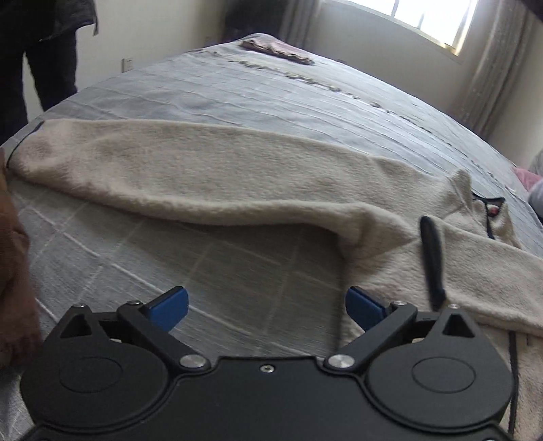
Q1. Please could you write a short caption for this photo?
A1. Robot gripper above a beige garment

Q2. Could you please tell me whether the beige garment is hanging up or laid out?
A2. The beige garment is laid out on the grey covered surface.

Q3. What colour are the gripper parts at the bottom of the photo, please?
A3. Black with some blue

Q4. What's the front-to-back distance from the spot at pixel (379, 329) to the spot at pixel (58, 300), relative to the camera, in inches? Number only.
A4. 2.8

